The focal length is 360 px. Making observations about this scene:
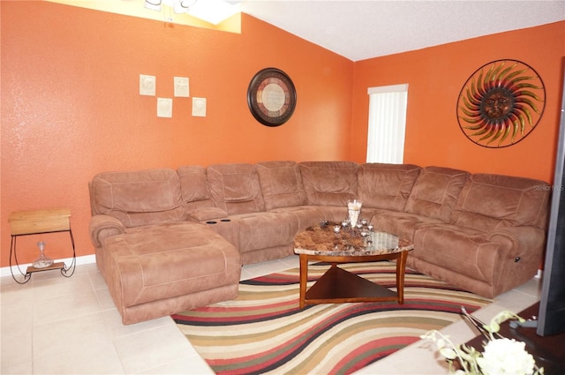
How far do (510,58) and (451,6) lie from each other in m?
0.90

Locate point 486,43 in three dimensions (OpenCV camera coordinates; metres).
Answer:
(2.28, -1.61, 3.97)

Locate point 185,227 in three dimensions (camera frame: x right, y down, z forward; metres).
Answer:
(-0.91, 0.37, 3.35)

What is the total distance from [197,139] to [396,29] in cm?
274

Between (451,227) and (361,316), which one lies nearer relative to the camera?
(361,316)

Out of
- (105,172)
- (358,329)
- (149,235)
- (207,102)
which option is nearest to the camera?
(358,329)

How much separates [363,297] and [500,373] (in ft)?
7.18

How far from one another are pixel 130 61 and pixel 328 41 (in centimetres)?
267

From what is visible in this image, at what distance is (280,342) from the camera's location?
2348 millimetres

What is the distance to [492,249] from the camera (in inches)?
116

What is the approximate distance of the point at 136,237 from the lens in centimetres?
301

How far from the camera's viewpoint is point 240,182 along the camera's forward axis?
4266 millimetres

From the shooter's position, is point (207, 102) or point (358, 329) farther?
point (207, 102)

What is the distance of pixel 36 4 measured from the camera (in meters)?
3.31

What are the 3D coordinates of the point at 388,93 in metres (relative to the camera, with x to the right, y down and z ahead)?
(1.54, -1.35, 5.14)

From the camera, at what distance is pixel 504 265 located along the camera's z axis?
2.97m

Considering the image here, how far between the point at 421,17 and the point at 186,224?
130 inches

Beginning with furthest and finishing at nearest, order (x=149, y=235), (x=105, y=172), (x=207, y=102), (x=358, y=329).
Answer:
(x=207, y=102)
(x=105, y=172)
(x=149, y=235)
(x=358, y=329)

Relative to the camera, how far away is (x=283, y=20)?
4559 millimetres

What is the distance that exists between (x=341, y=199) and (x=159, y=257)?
268 centimetres

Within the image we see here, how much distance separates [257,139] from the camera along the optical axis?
4.84 meters

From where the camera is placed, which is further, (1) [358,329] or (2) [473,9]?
(2) [473,9]

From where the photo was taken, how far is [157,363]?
211 centimetres
